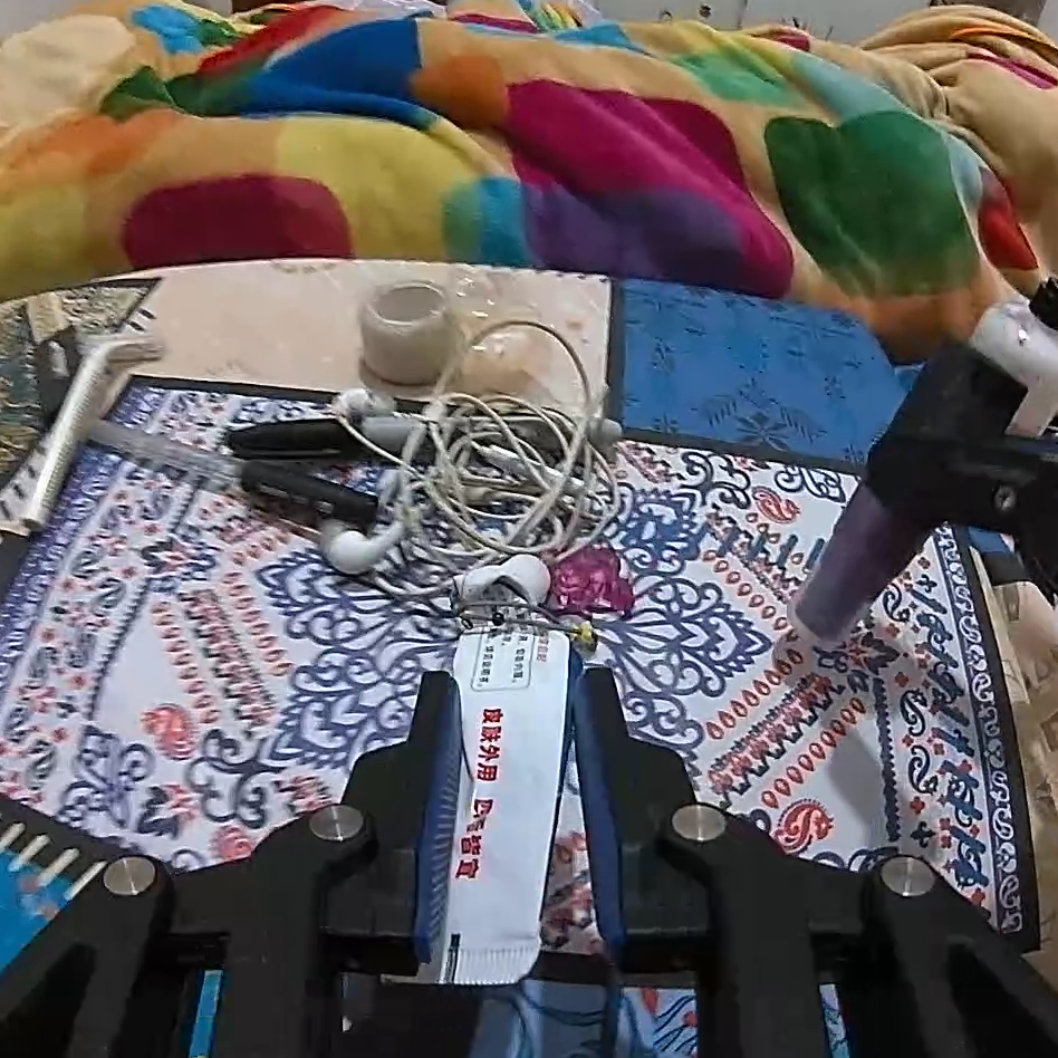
How far apart are the white razor near (75, 435) and the small pale cup near (409, 329) in real space, point to point (cm)?

13.2

Figure out whether the flat white ointment tube near (502, 794) or the patterned bedspread near (754, 696) is nearer the camera.

flat white ointment tube

How wide is the small pale cup near (409, 329), for grasping purposes (cm)?

3.4

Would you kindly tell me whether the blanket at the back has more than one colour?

Yes, the blanket has many colours.

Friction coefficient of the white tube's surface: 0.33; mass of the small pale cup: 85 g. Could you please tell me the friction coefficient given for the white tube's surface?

The friction coefficient given for the white tube's surface is 0.33.

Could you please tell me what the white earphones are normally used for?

They are normally used for listening to audio privately.

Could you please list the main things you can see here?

Earphones, pens, a white tube, a pink wrapper, a small pale cup, a patterned mat, a blanket and gripper jaws.

